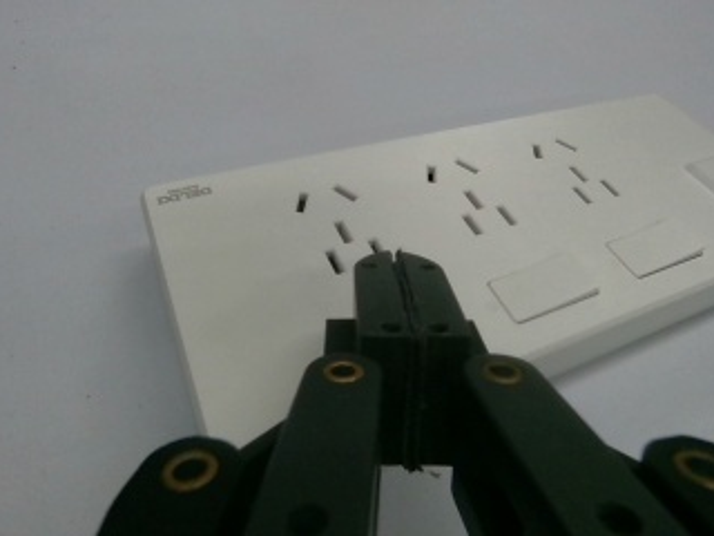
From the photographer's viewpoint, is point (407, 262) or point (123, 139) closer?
point (407, 262)

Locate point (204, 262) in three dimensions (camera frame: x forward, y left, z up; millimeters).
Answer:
(123, 39, 1)

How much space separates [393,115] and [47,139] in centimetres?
14.0

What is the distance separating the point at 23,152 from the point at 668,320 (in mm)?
227

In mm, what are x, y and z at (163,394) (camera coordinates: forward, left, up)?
(124, 50, -33)

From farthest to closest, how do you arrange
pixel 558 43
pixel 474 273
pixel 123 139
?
pixel 558 43 > pixel 123 139 > pixel 474 273

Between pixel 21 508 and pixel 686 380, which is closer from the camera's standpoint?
pixel 21 508

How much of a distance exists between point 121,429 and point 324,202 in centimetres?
8.0

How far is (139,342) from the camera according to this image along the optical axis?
133 millimetres

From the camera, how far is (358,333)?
7.9 cm

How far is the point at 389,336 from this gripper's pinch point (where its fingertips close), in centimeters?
3.6

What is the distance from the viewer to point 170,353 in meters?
0.13

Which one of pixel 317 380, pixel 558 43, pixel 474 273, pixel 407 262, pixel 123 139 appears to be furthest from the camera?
pixel 558 43

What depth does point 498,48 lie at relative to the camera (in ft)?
0.89

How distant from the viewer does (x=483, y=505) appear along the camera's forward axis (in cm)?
6.9

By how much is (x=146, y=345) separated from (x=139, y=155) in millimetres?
83

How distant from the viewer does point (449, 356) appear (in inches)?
3.08

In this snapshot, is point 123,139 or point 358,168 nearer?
point 358,168

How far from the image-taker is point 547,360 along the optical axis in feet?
0.41

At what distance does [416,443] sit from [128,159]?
0.15 m

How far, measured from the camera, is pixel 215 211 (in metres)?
0.13

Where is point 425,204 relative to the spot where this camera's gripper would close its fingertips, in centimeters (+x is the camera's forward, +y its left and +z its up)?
(3.3, -1.4, 2.7)

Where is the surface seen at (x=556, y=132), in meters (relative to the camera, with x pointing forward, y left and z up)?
(0.181, -0.074, 0.050)

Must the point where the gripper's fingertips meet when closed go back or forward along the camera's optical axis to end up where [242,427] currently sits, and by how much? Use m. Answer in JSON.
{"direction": "back", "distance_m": 0.019}

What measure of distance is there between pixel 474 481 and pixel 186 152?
0.16m

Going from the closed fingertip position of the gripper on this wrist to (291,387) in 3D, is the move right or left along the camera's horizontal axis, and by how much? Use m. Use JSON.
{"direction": "left", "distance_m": 0.021}

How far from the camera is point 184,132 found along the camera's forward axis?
0.628ft
